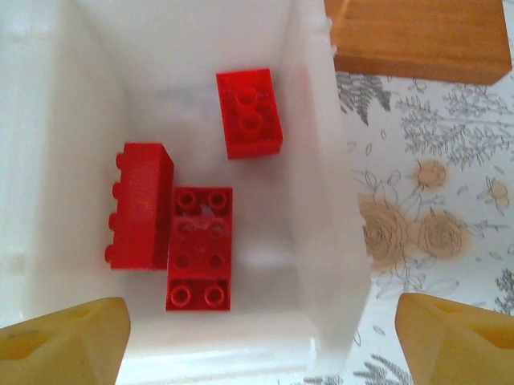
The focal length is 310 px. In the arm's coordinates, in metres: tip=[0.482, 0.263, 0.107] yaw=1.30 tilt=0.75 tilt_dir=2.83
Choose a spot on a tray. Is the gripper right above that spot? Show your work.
Tray: at (321, 201)
Spot straight below the gripper: (256, 303)
Gap right in the image ~ 0.025 m
Gap up in the image ~ 0.039 m
Image right, in the arm's axes = (cos(yaw), sin(yaw)) = (cos(1.30), sin(1.30)) = (0.267, 0.964)
Image up, in the arm's axes = (-sin(yaw), cos(yaw)) = (-0.964, 0.267)
Move = gap right * image right + gap up * image up = 0.025 * (0.267, 0.964) + 0.039 * (-0.964, 0.267) = (-0.031, 0.035) m
New position = tip + move = (0.482, 0.263) + (-0.031, 0.035) = (0.451, 0.298) m
Length of the move = sqrt((-0.031)**2 + 0.035**2) = 0.047 m
Lined up (within 0.02 m)? 0.047 >= 0.02, so no
